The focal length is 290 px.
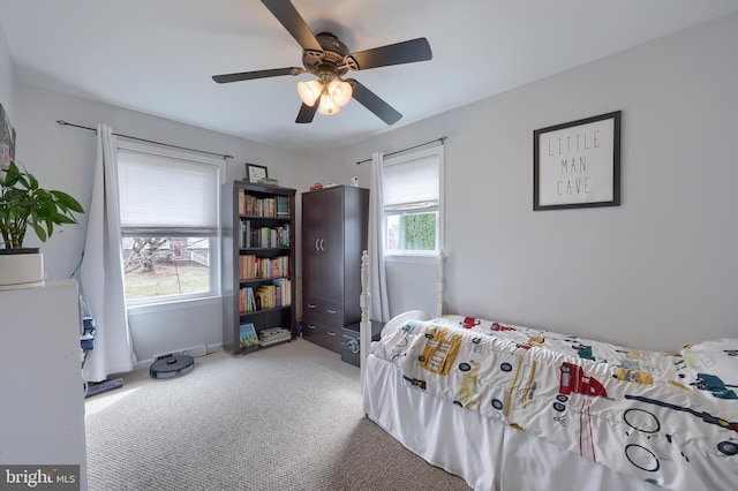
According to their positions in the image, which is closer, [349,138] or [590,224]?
[590,224]

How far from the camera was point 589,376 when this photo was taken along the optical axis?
4.33 feet

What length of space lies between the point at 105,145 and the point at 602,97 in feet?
12.8

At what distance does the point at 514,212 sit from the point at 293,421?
2306 mm

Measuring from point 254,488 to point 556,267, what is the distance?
2.37m

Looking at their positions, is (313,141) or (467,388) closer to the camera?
(467,388)

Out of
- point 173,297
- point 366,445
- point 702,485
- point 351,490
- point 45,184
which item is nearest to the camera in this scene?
point 702,485

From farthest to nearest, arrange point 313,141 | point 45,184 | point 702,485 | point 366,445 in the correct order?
point 313,141 > point 45,184 > point 366,445 > point 702,485

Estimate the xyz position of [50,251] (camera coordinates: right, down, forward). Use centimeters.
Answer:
(-263, 5, 241)

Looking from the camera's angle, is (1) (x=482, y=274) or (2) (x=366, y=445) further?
(1) (x=482, y=274)

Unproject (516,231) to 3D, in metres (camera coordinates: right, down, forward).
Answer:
(1.21, -0.12, 2.40)

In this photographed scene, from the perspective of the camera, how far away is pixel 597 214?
2035 mm

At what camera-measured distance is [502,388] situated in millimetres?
1432

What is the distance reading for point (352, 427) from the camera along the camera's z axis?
1.95m

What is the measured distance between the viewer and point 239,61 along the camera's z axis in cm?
204

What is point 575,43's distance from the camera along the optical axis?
1.85 meters

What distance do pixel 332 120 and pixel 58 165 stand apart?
7.79 ft

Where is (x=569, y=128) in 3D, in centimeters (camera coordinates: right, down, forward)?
(146, -85, 213)

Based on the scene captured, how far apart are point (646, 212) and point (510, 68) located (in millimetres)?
1335

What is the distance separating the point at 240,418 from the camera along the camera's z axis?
2039mm

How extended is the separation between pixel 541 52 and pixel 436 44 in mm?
722

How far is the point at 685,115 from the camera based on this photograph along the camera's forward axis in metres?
1.74

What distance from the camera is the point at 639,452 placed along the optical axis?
3.46ft
